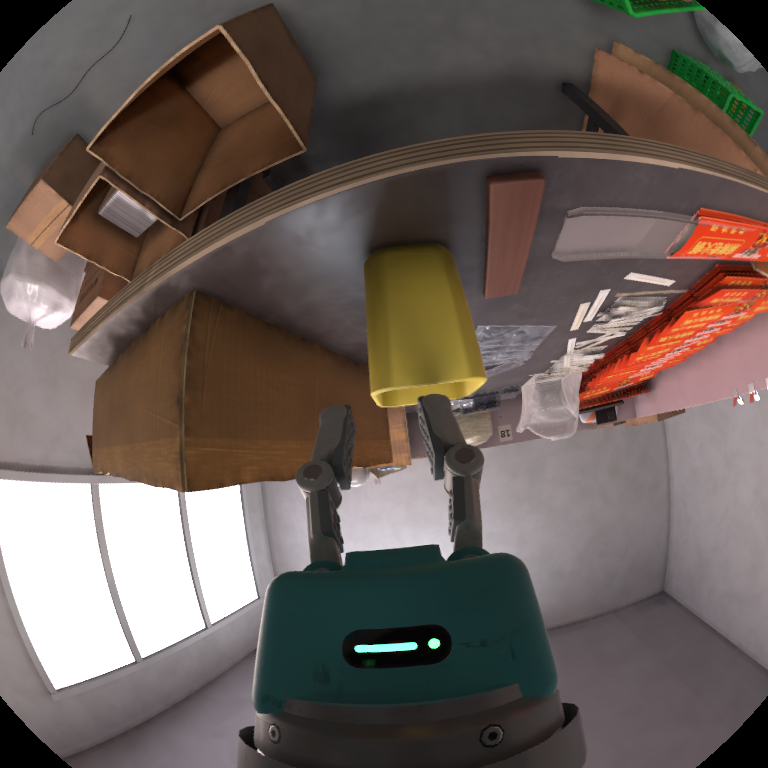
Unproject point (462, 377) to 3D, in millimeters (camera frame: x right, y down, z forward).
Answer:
(38, -3, 140)

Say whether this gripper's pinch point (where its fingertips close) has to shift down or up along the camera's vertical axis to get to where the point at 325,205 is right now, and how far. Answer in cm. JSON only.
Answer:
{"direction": "up", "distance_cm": 10.7}

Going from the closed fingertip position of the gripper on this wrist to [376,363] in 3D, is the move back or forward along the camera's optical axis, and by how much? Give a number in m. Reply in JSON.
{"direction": "forward", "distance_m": 0.030}

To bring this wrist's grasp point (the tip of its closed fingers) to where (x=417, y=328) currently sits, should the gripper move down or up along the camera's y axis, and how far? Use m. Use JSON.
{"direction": "up", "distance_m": 0.047}

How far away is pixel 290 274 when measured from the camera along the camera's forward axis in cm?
18.1

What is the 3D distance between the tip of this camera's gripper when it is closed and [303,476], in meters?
0.04

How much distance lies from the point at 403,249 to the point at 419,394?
94 mm

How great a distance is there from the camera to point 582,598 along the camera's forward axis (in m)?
1.67

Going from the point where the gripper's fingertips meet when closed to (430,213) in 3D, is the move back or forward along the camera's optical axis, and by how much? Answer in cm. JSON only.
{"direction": "forward", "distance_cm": 2.2}

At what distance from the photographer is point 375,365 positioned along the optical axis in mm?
149

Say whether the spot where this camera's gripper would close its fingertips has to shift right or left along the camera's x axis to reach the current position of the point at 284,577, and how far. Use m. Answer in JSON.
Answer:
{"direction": "left", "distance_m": 0.022}

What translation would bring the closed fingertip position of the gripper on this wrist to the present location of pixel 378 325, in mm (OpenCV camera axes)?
(-4, -49, 33)

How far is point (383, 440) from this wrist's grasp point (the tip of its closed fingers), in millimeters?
297

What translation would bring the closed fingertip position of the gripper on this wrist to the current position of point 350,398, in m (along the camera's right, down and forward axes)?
(-0.041, -0.002, 0.231)

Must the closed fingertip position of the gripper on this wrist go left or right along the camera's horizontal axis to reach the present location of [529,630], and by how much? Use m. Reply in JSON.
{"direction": "right", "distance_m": 0.025}

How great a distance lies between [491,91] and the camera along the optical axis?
50.2 cm

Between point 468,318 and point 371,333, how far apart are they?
0.05 m

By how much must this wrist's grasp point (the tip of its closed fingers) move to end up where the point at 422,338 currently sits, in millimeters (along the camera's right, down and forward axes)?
(18, -41, 28)

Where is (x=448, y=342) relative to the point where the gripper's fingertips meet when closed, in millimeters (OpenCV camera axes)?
(31, -39, 26)
